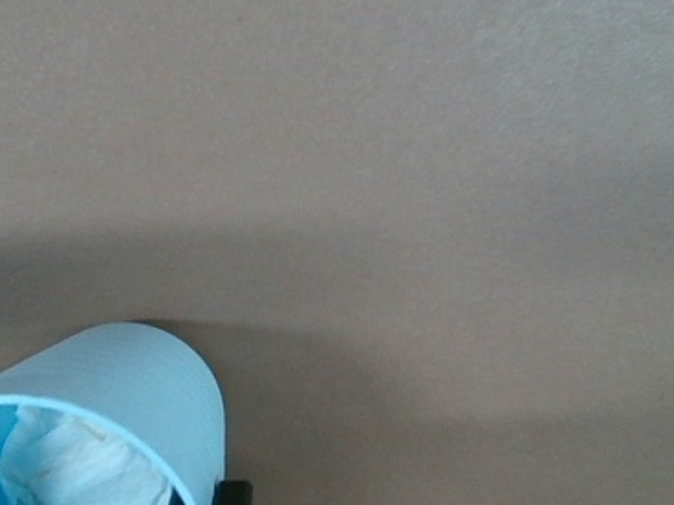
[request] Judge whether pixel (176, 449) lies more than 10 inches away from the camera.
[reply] No
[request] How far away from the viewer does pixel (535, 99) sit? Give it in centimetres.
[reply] Roughly 19.1 centimetres
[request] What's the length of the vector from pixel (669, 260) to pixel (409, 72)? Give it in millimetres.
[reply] Roughly 85 millimetres
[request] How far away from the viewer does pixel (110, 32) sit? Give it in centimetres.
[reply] Roughly 19.0 centimetres
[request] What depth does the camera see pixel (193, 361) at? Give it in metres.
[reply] Roughly 0.197 metres
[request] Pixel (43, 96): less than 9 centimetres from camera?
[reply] No
